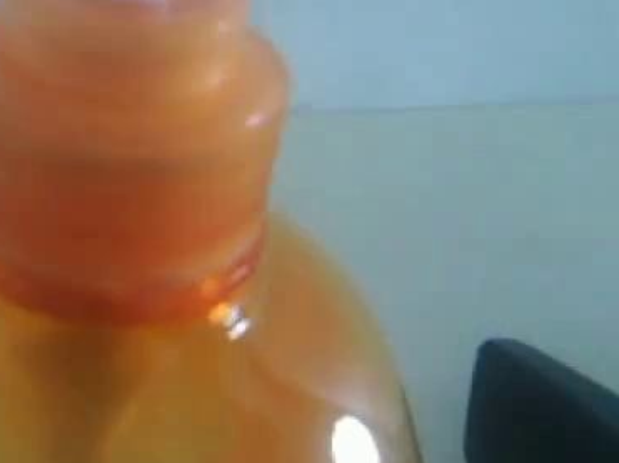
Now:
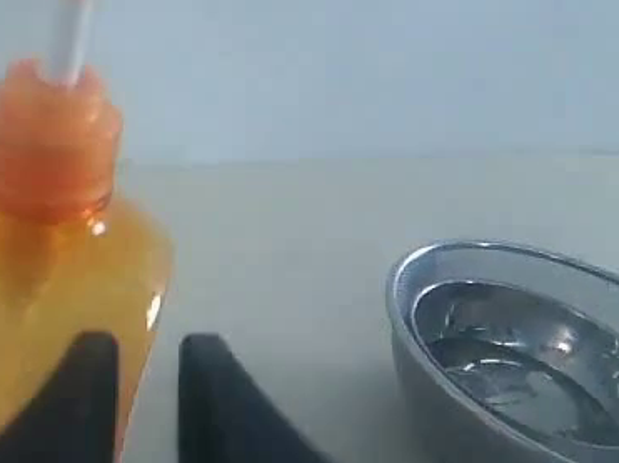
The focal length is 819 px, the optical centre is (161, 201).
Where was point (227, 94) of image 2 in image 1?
[444, 14]
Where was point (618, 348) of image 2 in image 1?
out of view
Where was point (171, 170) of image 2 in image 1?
[361, 114]
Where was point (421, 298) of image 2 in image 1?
out of view
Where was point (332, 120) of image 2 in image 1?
[593, 48]
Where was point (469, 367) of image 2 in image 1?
out of view
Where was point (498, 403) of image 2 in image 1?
out of view
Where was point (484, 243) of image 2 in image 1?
out of view
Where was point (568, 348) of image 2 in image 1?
out of view
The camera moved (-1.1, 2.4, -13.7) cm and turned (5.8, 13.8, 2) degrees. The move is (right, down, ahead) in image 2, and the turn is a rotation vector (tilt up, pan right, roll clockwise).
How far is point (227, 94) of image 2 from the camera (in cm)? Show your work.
In image 1: (444, 14)
Lens distortion: small
With the camera's turn undone = (444, 14) rotated by (-5.8, -13.8, -2) degrees = (229, 101)
Parallax in y = 101 - 94 = 7 px, too small to triangulate
Depth: about 71.5 cm
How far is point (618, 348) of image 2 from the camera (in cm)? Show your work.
In image 1: out of view, so can't triangulate
Depth: about 47.4 cm
